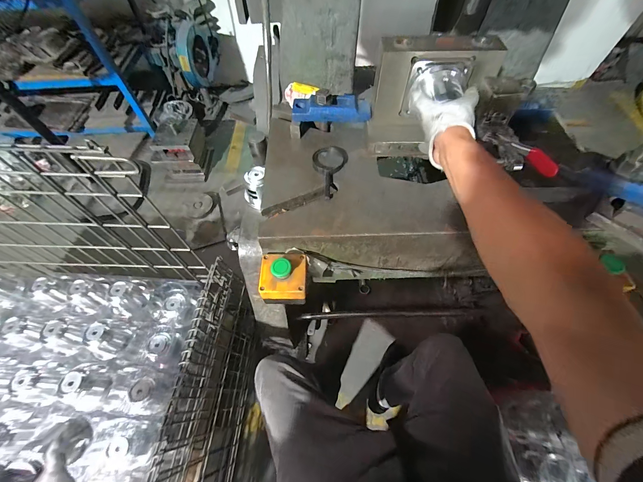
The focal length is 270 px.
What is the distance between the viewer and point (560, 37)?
1599mm

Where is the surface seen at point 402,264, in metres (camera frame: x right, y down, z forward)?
(0.167, 0.049, 0.562)

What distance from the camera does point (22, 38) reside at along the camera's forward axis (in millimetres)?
1255

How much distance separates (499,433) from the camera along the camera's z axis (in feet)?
1.546

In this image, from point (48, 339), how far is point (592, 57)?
272.6 centimetres

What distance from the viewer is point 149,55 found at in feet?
4.786

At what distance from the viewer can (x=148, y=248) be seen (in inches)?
25.87

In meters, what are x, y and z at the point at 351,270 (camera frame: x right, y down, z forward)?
(0.062, 0.060, 0.555)

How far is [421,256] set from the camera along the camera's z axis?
0.526 meters

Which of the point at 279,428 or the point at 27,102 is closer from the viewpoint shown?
the point at 279,428

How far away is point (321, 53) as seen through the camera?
0.568 metres

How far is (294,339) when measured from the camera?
3.562 ft

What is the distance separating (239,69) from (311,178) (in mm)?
1638

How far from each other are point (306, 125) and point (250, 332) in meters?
0.729

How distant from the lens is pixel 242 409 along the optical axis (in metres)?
0.886

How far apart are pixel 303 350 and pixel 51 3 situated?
1598 millimetres

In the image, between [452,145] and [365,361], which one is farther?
[365,361]

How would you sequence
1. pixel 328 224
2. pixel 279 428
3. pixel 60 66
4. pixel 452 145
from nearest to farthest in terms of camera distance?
1. pixel 452 145
2. pixel 328 224
3. pixel 279 428
4. pixel 60 66

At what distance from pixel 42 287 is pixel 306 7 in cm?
91.4

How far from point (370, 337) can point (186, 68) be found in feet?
5.014

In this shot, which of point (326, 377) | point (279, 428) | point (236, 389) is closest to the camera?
point (279, 428)

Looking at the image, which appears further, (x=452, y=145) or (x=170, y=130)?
(x=170, y=130)

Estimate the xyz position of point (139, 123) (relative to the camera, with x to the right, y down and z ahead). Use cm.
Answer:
(-103.4, -66.3, 154.0)
